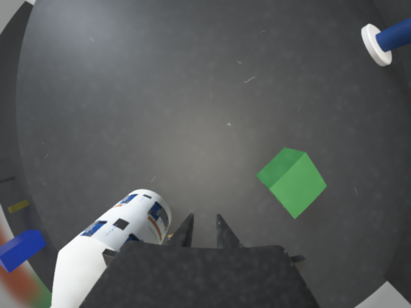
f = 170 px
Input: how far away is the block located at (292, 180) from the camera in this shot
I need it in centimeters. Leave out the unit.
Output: 14.3
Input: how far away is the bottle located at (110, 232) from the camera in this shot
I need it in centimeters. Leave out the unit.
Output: 10.2
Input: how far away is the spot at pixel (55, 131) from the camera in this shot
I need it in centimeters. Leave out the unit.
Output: 19.6
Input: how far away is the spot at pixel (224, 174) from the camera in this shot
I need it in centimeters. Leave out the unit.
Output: 19.6
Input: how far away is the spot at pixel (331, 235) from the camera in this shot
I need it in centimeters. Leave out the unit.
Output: 20.5
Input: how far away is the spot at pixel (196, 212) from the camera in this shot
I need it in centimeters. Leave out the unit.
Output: 20.3
